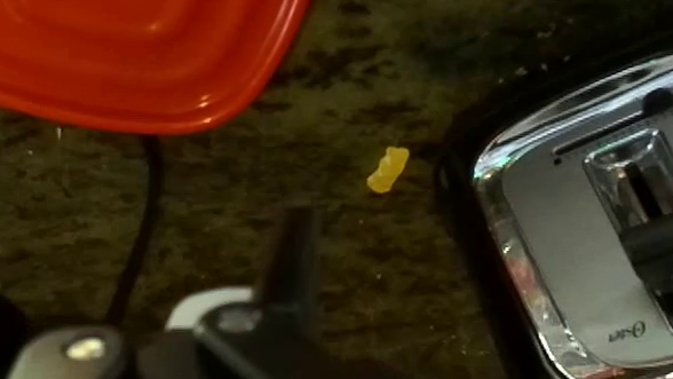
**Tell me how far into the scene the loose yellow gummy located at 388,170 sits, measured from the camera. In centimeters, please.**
42.9 centimeters, roughly.

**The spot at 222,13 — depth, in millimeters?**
Maybe 353 millimeters.

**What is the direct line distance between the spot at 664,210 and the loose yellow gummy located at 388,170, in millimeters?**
I get 146 millimeters.

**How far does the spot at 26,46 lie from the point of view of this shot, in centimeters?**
Depth: 34.9 centimeters.

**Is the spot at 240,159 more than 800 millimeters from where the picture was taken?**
Nope.

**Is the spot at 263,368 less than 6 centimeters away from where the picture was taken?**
Nope.

